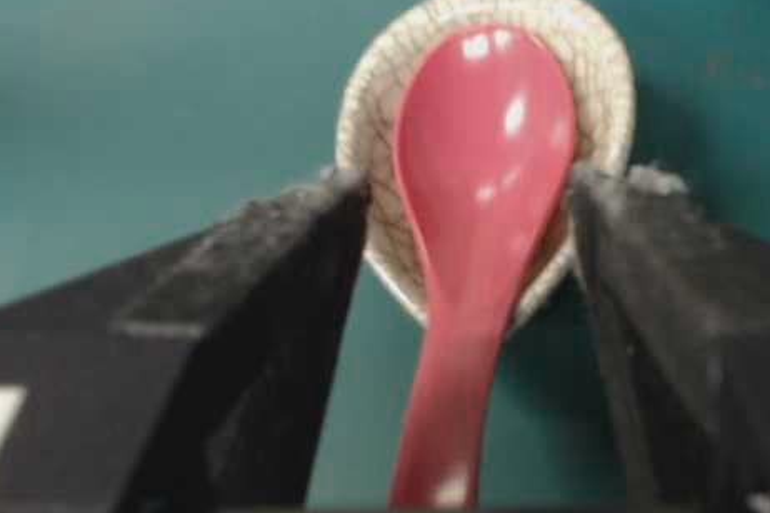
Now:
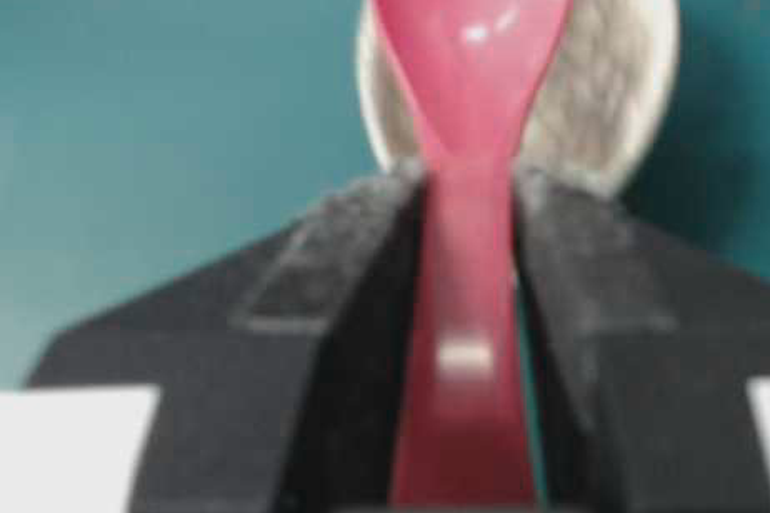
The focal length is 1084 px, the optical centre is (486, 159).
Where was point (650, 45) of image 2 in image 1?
[606, 114]
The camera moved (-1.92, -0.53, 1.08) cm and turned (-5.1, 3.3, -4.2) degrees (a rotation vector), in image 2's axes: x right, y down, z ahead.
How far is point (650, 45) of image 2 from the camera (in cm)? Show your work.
Same point in image 1: (606, 114)
Lens distortion: small
Without the rotation = (606, 114) rotated by (5.1, -3.3, 4.2) degrees = (550, 24)
Parallax in x = 550 - 650 = -100 px
Pixels from centre = 550 - 486 = 64 px
Depth = (focal length × move right - pixels from centre × move ahead) / parallax = (1084 × (-1.92) - 64 × 1.08) / (-100) = (-2081.28 - 69.12) / (-100) = -2150.4 / (-100) = 21.5 cm
